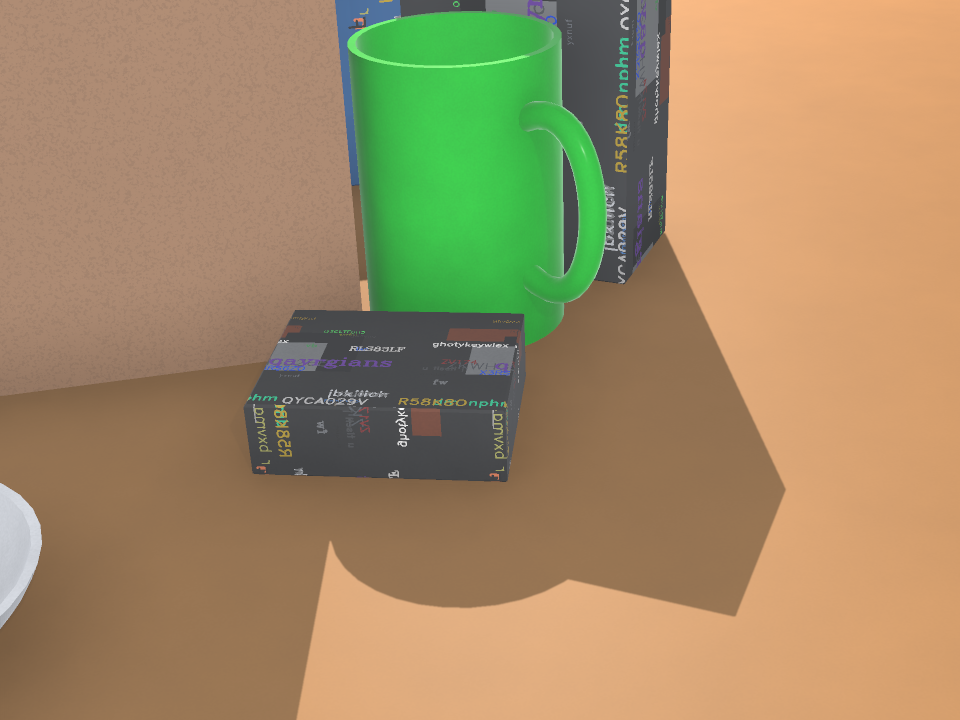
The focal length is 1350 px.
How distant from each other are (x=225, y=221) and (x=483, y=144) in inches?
3.89

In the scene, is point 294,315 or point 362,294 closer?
point 294,315

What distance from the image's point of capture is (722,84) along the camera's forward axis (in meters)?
0.819

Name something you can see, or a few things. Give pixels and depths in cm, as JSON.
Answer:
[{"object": "mug", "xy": [471, 167], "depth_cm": 48.6}]

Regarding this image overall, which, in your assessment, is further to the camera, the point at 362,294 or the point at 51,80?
the point at 362,294

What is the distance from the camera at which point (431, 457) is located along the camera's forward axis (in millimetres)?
441

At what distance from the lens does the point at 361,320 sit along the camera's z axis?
19.36 inches

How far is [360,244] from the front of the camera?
623 mm

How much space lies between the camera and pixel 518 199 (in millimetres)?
498

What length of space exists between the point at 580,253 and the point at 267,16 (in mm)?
137

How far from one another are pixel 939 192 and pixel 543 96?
25.7cm

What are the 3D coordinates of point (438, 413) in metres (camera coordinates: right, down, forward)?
(-0.013, 0.017, 0.433)

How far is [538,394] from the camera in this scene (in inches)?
19.44

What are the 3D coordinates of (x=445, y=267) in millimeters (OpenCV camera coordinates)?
(-13, -35, 505)

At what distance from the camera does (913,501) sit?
42.5 centimetres

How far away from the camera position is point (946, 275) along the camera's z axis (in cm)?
57.0

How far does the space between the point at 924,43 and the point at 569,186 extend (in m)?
0.427

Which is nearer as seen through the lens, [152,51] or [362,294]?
[152,51]
